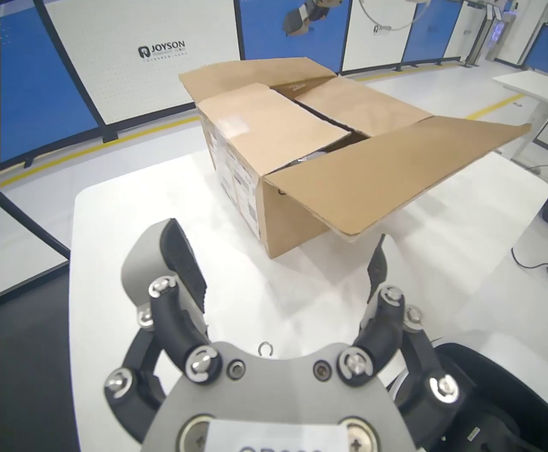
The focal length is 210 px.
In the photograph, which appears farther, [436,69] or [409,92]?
[436,69]

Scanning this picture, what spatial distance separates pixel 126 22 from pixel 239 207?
241.9cm

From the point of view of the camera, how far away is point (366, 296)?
0.29 m

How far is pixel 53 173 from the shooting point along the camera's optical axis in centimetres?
168.5

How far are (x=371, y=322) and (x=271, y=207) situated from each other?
0.18 m

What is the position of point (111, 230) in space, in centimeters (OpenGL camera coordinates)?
(-31.7, -0.6, -37.6)

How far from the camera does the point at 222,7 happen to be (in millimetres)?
1821

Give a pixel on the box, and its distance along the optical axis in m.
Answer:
[299,150], 0.223 m

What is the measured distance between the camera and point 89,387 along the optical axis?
8.68 inches

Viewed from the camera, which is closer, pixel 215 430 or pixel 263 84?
pixel 215 430

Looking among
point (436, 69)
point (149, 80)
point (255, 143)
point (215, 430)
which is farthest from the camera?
point (436, 69)

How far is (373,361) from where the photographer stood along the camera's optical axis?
2.36 inches

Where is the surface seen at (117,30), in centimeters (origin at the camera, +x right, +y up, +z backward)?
(-137.6, 167.4, -156.2)

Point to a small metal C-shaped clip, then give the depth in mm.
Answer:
[266, 349], 251 mm

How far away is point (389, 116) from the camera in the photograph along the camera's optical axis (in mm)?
285

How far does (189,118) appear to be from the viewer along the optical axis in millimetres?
2304

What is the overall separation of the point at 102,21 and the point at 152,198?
2.26 meters

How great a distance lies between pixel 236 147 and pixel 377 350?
23.1cm

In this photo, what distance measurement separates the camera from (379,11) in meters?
2.60
